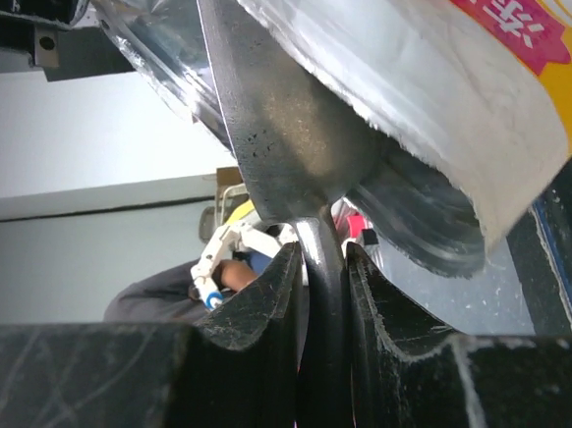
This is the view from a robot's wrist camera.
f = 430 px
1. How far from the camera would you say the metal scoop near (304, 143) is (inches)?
4.0 inches.
